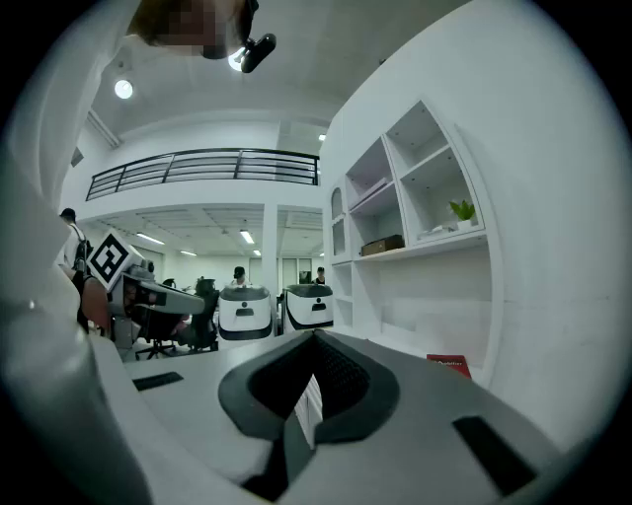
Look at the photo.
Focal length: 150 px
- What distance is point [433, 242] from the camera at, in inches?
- 17.8 inches.
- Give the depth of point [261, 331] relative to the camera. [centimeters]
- 132.7 centimeters.
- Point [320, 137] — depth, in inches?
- 134.2 inches.
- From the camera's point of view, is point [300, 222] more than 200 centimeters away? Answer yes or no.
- Yes.
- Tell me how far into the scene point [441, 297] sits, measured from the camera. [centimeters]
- 60.7 centimeters.
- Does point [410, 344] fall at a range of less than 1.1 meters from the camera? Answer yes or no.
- Yes.
